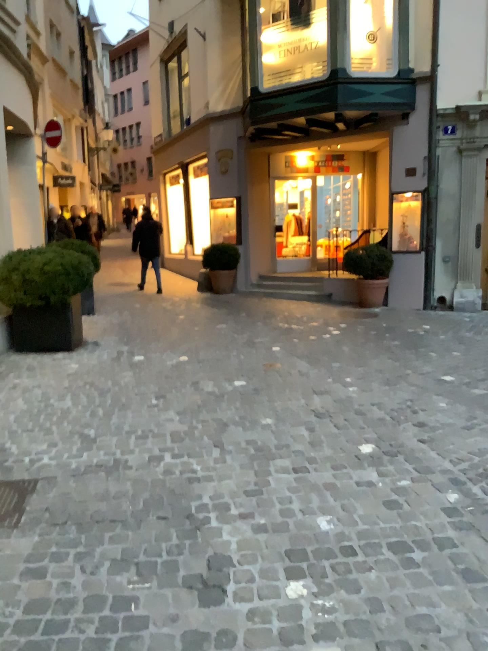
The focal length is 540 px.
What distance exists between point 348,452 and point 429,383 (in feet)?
5.46

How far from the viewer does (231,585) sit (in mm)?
2021

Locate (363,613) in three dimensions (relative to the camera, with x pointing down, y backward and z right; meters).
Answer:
(1.01, -1.87, 0.42)

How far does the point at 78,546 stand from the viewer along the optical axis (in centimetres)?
226

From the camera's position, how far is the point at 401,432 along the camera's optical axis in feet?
11.5

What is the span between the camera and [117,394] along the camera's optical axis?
169 inches

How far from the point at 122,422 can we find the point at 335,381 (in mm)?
1893

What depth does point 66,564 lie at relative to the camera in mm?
2139

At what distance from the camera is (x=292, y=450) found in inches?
128

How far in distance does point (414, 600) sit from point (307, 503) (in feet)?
2.47

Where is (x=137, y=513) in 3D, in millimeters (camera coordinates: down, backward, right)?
(908, -2521, -492)

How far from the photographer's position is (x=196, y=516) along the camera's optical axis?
8.20 feet

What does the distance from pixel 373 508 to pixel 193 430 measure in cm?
141

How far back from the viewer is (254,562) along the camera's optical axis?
216 cm

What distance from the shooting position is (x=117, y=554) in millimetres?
2203

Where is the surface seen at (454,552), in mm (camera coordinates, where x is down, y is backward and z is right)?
(948, -2203, 862)
